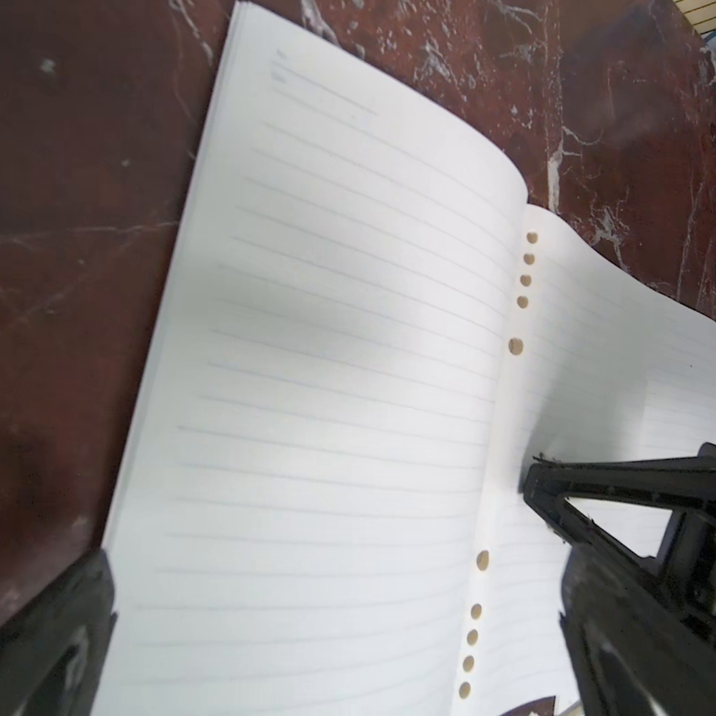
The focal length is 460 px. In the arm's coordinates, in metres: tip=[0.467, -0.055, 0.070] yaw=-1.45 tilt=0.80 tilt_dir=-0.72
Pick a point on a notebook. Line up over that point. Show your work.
Notebook: at (399, 335)
Where the gripper would land: (239, 497)
Gap right in the image ≈ 0.063 m
Gap up in the image ≈ 0.043 m
Image right, in the arm's axes = (cos(yaw), sin(yaw)) = (cos(-1.45), sin(-1.45)) = (0.121, -0.993)
Image up, in the arm's axes = (-sin(yaw), cos(yaw)) = (0.993, 0.121)
Move = gap right × image right + gap up × image up = 0.063 × (0.121, -0.993) + 0.043 × (0.993, 0.121) = (0.050, -0.057) m
Target = tip + move = (0.467, -0.055) + (0.050, -0.057) = (0.517, -0.112) m
Distance to move = √(0.050² + (-0.057)²) = 0.076 m
Lined up before moving (within 0.02 m)? 0.076 ≥ 0.02, so no
